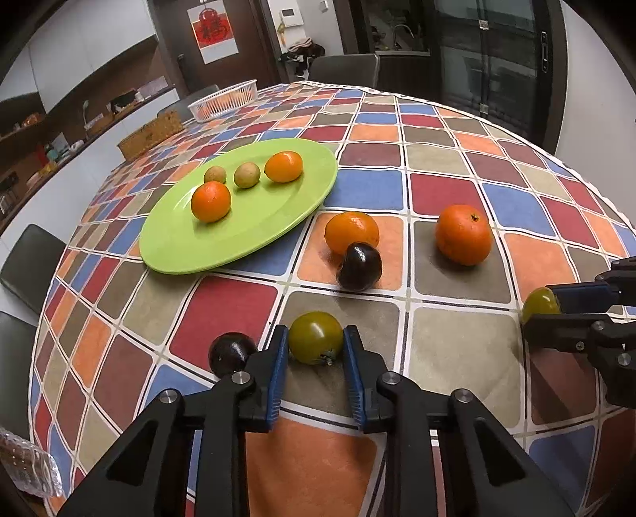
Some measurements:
The distance separating the green plate at (x=191, y=247) and the white basket at (x=225, y=100) is roughly 68.0 centimetres.
Width-wise, the green tomato at (x=316, y=336) comes in at 2.6 centimetres.
Judging by eye, the chequered cloth at (x=457, y=159) is 22.5 centimetres from the camera.
In the real scene, the wicker box at (x=151, y=135) and the dark plum at (x=360, y=267) are separated by 91.7 centimetres, point to point.
